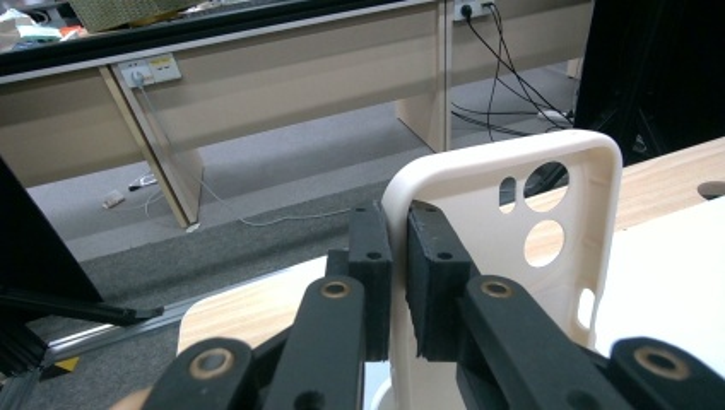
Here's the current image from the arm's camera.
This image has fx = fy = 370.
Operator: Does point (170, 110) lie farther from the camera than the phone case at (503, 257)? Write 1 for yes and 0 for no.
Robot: 1
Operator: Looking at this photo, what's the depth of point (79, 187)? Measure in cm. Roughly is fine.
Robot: It's roughly 195 centimeters from the lens.
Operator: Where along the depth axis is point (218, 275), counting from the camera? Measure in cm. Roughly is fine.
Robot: 131 centimeters or so.
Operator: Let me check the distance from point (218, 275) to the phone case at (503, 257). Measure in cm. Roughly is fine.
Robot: I'd say 134 centimeters.
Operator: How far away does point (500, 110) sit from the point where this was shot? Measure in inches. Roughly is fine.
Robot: It's about 81 inches away.
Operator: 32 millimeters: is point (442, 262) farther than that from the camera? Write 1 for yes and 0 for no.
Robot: 1
